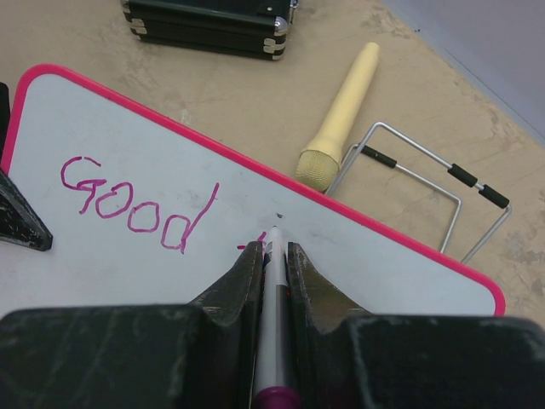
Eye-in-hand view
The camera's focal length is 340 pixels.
**Question:** The board at (392,268) vs the white marker at (274,294): how much deeper into the scene is the first? Measure in centimeters.
**Answer:** About 10.2 centimetres

**Question:** The spot at pixel (97,54) vs the spot at pixel (163,167): how much deeper into the scene is the first? Measure in centimeters.
**Answer:** About 22.3 centimetres

**Question:** The spot at pixel (529,254) vs the spot at pixel (35,333): how much deeper into the scene is the first? Measure in centimeters.
**Answer:** About 36.2 centimetres

**Question:** Of the spot at pixel (146,211) and the spot at pixel (506,276), which one is farther from the camera?
**Answer:** The spot at pixel (506,276)

**Question:** The spot at pixel (200,123) closer than 80 centimetres to the lens? Return a boolean.
**Answer:** True

**Question:** Roughly how far is the white marker at (274,294) from the spot at pixel (506,276) in the actual scene? Measure in centimeters.
**Answer:** About 38.3 centimetres

**Question:** I'm wondering how far the board at (392,268) is from the spot at pixel (146,211). Measure in centimeters.
**Answer:** About 16.4 centimetres

